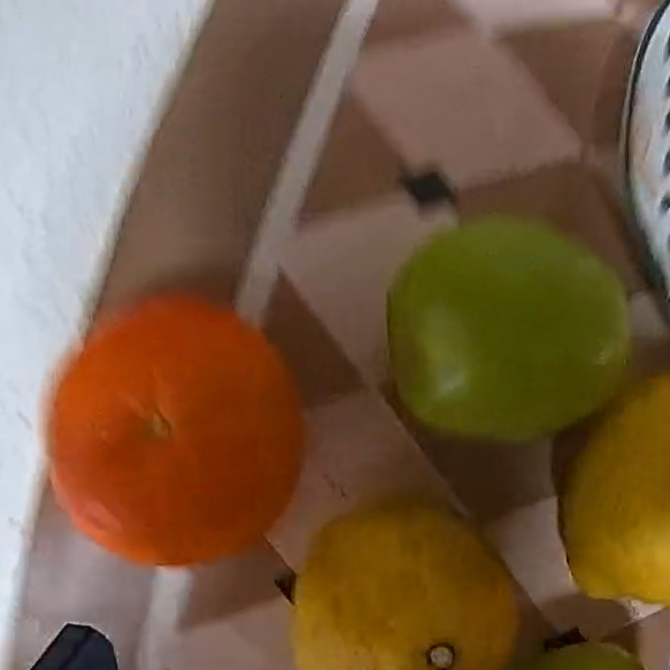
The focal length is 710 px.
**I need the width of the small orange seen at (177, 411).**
0.061 metres

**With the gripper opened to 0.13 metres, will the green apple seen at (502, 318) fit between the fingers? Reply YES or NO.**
YES

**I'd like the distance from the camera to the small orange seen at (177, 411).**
0.143 metres

